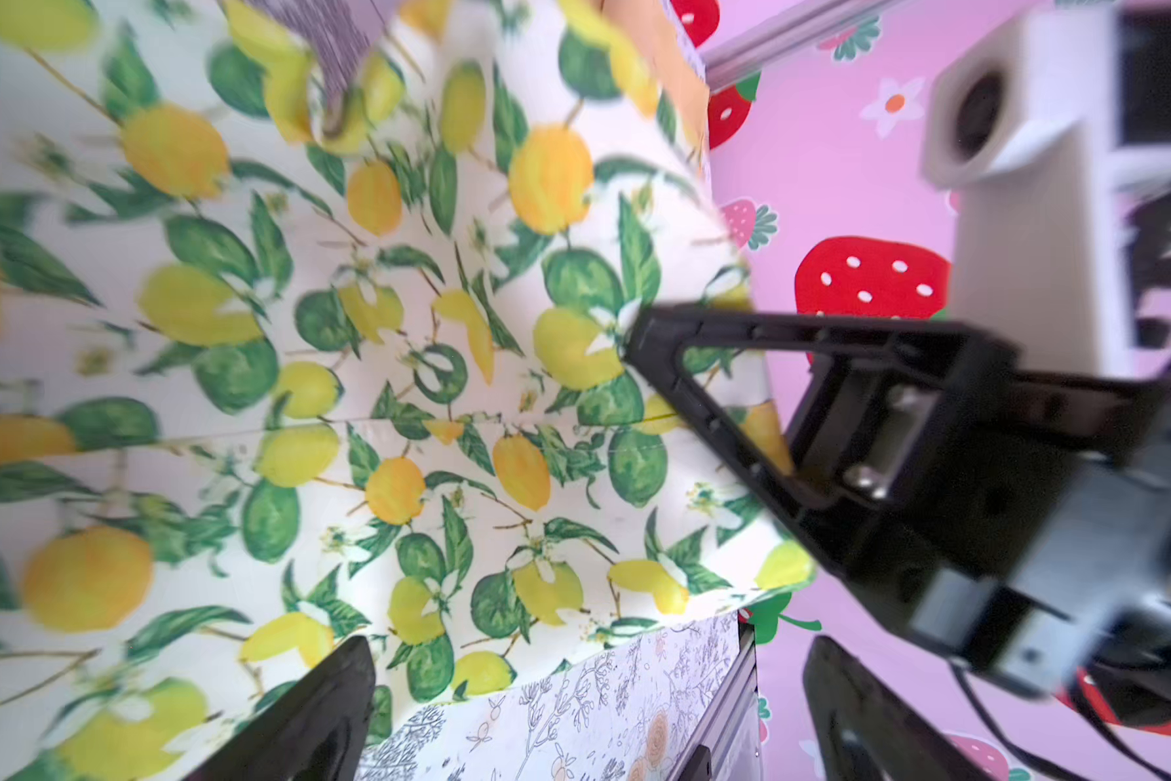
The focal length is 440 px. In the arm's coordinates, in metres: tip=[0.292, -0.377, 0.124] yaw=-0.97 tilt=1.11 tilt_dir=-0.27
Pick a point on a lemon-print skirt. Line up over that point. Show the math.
Lemon-print skirt: at (364, 376)
Going straight down, the gripper lands at: (335, 584)
Gap right in the picture ≈ 0.004 m
Gap up in the picture ≈ 0.069 m
Picture right, in the arm's axes = (cos(yaw), sin(yaw)) = (cos(-0.97), sin(-0.97)) = (0.565, -0.825)
Picture up, in the arm's axes = (-sin(yaw), cos(yaw)) = (0.825, 0.565)
Move = gap right × picture right + gap up × picture up = 0.004 × (0.565, -0.825) + 0.069 × (0.825, 0.565) = (0.059, 0.036) m
Goal = tip + move = (0.292, -0.377) + (0.059, 0.036) = (0.351, -0.341) m
Distance to move = √(0.059² + 0.036²) = 0.069 m
Already lined up (within 0.02 m)? 0.069 ≥ 0.02, so no
